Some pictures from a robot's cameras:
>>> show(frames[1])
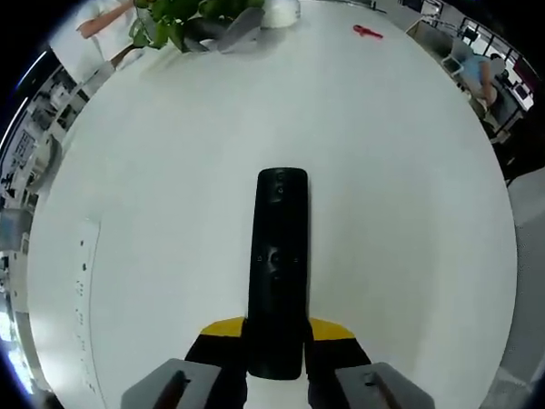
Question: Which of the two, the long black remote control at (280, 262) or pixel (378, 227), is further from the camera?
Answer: pixel (378, 227)

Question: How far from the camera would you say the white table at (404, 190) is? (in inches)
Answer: 5.7

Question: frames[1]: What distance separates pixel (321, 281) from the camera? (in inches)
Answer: 5.0

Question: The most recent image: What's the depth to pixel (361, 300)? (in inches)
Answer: 4.6

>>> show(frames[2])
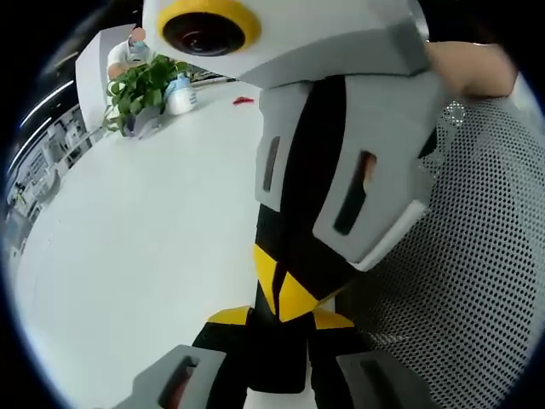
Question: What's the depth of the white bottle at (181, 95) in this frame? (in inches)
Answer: 17.8

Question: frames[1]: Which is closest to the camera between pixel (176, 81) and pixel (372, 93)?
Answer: pixel (372, 93)

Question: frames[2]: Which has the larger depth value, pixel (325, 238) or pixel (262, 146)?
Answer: pixel (262, 146)

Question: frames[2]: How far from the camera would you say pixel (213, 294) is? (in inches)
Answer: 5.7

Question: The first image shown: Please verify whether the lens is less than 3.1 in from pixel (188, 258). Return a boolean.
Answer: false

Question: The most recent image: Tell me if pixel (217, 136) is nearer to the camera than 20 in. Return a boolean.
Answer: true

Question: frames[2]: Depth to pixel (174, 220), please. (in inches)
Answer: 7.7

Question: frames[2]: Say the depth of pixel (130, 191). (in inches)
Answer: 9.1

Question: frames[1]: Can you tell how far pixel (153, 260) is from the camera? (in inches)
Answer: 5.7

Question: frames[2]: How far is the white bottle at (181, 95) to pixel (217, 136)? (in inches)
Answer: 13.6

